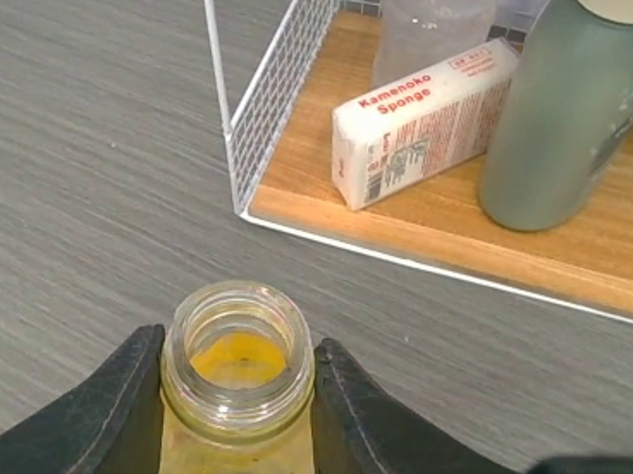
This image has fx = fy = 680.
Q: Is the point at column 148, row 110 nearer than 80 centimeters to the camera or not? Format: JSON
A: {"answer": true}
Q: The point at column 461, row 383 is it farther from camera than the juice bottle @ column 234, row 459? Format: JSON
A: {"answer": true}
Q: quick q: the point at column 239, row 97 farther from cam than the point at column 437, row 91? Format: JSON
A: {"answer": true}
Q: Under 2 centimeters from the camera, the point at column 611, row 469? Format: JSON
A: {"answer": false}
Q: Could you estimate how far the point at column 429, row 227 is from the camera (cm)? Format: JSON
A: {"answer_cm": 41}
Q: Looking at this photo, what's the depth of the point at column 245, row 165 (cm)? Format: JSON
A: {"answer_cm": 41}
